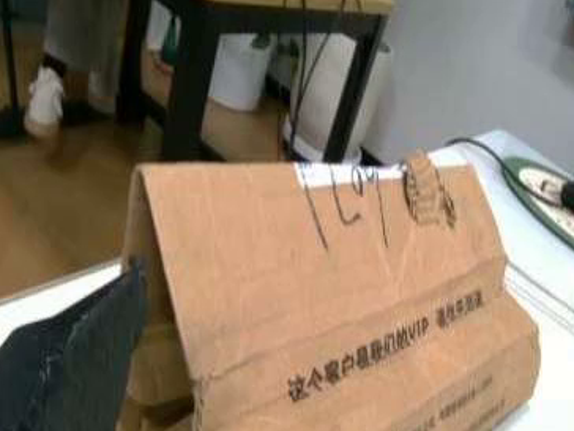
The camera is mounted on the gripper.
Measured in 3D, the distance from point <454, 384> to point <224, 374> is 4.4 inches.
The actual distance between point <368, 316> and the flattened cardboard box at <333, 352> is close to 1.0 inches.
Seen from the camera, point <402, 376> lies at a depth of 8.1 inches.
Between point <454, 384> and point <499, 11>, the one lying at greater depth is point <499, 11>.
The image puts the flattened cardboard box at <333, 352> at a depth of 7.5 inches.
Looking at point <368, 316> and point <544, 123>, the one further back is point <544, 123>.
Taking depth into account, point <402, 376> and point <84, 236> are 60.6 inches apart.
